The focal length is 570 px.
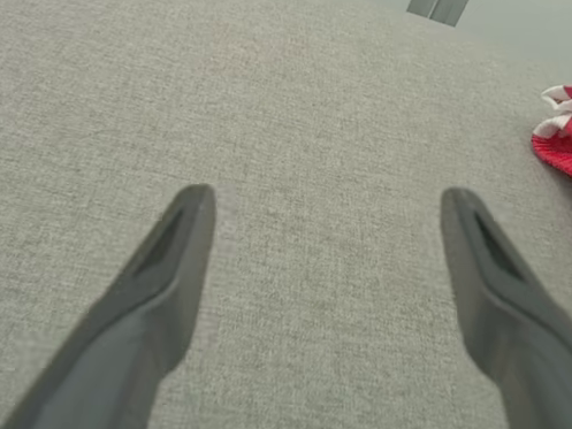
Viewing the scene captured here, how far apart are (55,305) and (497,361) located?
0.476 feet

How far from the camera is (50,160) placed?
0.715ft

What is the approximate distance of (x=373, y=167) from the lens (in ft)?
0.873

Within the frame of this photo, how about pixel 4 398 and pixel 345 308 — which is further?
pixel 345 308

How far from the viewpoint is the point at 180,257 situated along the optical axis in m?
0.088

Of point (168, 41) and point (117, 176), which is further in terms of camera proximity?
point (168, 41)

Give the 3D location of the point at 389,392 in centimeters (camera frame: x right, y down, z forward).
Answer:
(3.5, 6.0, 19.2)

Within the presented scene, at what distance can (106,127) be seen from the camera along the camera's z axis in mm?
238

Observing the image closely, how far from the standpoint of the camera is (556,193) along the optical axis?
293 mm

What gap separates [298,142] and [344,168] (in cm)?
2.5

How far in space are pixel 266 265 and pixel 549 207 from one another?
16.0cm

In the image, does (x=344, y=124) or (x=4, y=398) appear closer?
(x=4, y=398)

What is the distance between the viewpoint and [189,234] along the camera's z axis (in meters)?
0.093

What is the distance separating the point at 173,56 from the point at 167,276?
0.224 m

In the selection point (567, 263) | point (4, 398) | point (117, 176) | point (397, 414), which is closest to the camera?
point (4, 398)

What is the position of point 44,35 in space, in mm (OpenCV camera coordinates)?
(-118, -88, 272)

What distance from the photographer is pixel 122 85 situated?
25.9 cm

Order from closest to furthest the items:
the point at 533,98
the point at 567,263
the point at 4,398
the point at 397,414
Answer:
the point at 4,398 → the point at 397,414 → the point at 567,263 → the point at 533,98

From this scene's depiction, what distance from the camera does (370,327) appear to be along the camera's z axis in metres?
0.206

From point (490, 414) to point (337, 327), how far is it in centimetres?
6.1

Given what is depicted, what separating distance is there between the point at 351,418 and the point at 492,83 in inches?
10.70

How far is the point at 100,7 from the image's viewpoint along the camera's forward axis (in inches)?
11.92

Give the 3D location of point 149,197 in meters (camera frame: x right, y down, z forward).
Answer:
(-0.052, -0.007, 0.218)
